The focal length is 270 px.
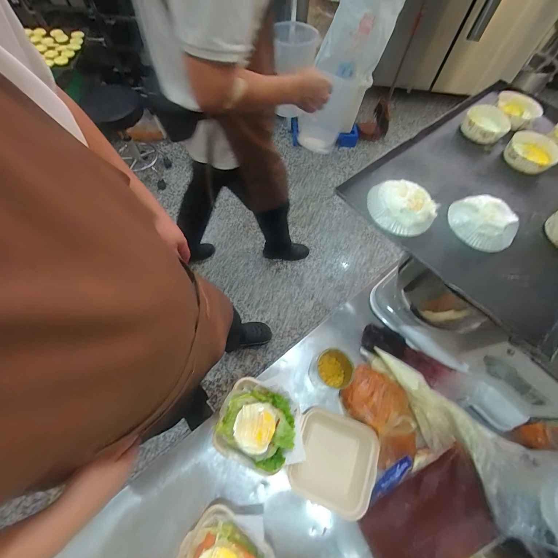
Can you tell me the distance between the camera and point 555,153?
0.593 m

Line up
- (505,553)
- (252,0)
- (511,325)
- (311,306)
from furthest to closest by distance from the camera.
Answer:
(311,306) > (252,0) > (505,553) > (511,325)

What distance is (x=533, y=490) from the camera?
41.9 centimetres

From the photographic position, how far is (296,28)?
114.6 centimetres

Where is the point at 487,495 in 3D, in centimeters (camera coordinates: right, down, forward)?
(34.9, 36.2, 45.1)

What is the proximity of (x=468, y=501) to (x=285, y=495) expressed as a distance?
32.3 cm

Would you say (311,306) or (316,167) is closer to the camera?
(311,306)

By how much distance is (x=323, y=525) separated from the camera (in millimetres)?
497

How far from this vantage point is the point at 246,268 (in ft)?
5.289

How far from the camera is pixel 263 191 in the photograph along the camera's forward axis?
98.7 cm

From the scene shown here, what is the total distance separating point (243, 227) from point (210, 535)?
5.028ft

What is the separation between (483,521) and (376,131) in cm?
263.4

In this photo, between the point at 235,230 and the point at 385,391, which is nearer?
the point at 385,391

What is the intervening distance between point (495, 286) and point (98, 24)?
2700 millimetres

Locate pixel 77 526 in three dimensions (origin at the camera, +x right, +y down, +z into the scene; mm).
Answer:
(-276, 338, 368)

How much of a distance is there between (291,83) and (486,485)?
0.935 m

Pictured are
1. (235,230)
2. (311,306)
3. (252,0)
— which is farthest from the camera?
(235,230)

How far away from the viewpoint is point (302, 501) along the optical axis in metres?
0.516

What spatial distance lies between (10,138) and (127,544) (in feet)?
2.265

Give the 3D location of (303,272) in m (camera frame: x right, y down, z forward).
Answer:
(0.149, -0.041, 1.636)

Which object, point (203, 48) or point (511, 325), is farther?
point (203, 48)

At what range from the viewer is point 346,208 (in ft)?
5.855

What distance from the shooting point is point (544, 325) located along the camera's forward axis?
0.396m
